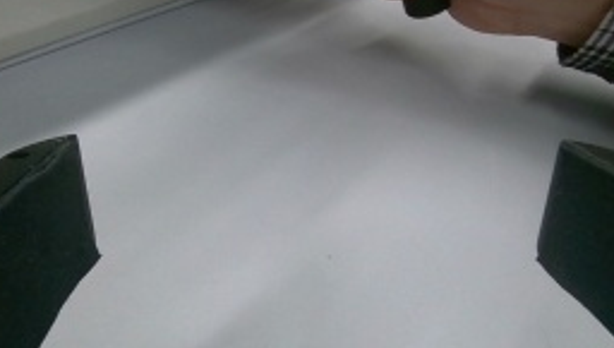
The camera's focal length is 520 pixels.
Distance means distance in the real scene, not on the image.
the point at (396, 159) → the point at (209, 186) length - 82 millimetres.
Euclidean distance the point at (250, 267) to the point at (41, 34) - 133 millimetres.
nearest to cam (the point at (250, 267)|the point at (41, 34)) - The point at (250, 267).
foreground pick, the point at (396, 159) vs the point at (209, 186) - The point at (209, 186).
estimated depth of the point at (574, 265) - 94 millimetres.
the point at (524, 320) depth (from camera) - 182 millimetres.
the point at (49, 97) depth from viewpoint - 205 millimetres.
